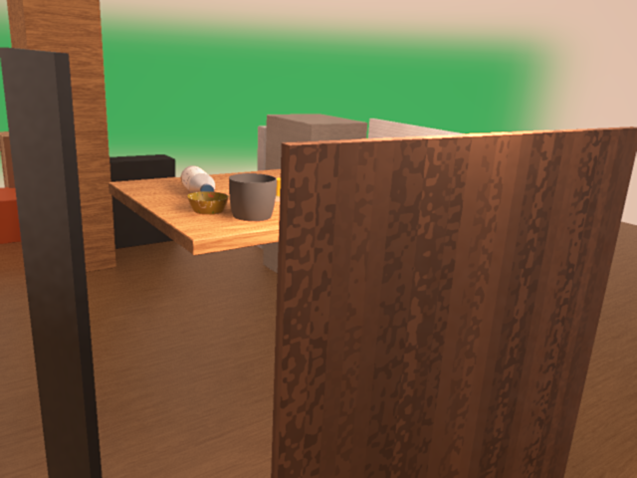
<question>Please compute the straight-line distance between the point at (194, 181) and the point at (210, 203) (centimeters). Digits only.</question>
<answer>14.4</answer>
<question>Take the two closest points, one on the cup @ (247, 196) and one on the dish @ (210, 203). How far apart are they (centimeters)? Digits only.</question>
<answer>1.0</answer>
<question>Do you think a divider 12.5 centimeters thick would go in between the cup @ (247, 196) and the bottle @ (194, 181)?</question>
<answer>no</answer>
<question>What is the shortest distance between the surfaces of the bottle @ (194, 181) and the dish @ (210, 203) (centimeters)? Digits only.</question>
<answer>1.7</answer>
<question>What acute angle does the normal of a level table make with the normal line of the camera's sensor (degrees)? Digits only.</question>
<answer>72</answer>
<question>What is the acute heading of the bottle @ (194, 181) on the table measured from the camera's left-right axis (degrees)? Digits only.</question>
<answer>65</answer>
